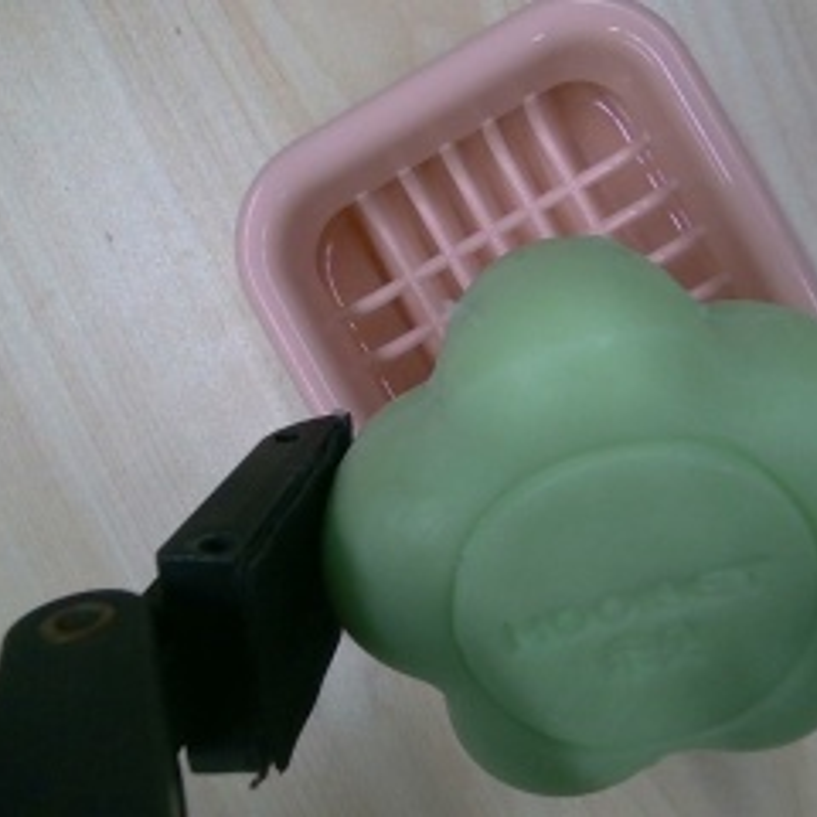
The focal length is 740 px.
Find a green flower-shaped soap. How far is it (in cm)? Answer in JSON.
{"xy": [621, 532], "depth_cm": 6.8}
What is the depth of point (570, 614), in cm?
7.0
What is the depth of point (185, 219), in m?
0.157
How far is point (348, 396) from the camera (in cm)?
12.7
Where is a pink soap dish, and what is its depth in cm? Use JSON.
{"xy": [512, 188], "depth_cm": 13.9}
